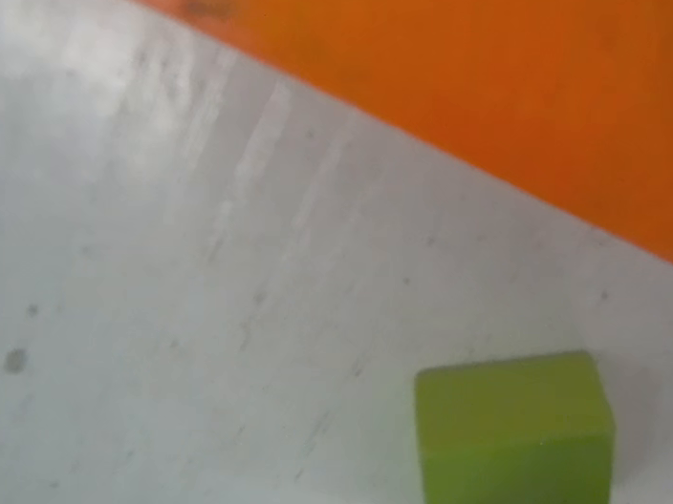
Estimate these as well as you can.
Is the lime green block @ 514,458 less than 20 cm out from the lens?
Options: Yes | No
Yes

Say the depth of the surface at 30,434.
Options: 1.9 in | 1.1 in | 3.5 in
3.5 in

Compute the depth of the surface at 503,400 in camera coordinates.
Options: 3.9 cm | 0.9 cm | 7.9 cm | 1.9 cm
7.9 cm

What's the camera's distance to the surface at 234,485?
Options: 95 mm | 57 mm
95 mm

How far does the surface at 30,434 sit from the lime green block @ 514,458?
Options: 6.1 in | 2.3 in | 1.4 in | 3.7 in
2.3 in

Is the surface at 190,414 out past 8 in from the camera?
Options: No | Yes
No

